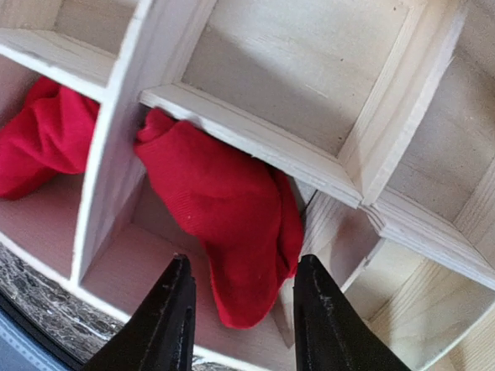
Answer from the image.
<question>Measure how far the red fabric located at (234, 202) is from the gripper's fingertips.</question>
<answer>2.2 centimeters</answer>
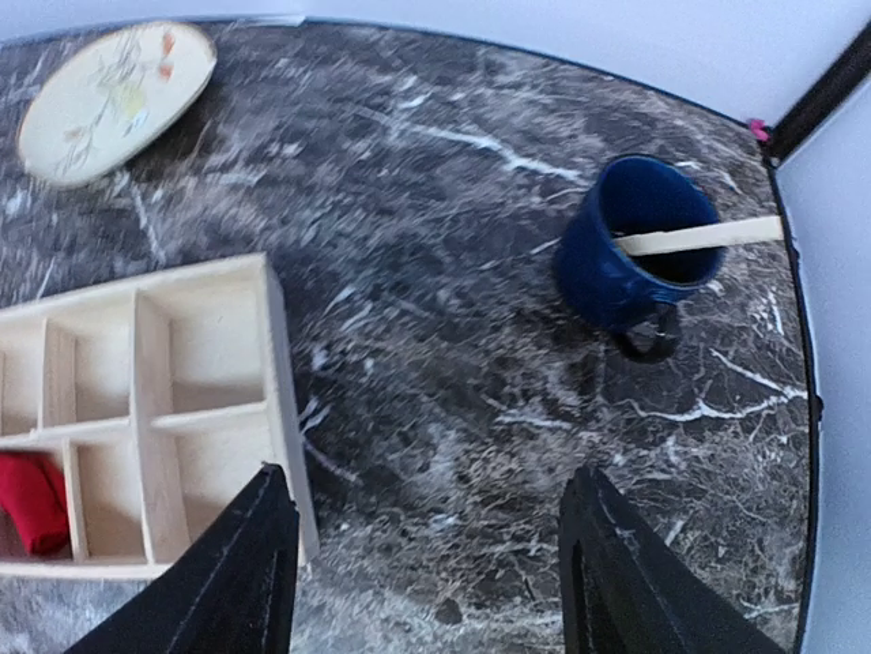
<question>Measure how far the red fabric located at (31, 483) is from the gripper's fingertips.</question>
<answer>27.4 centimeters</answer>
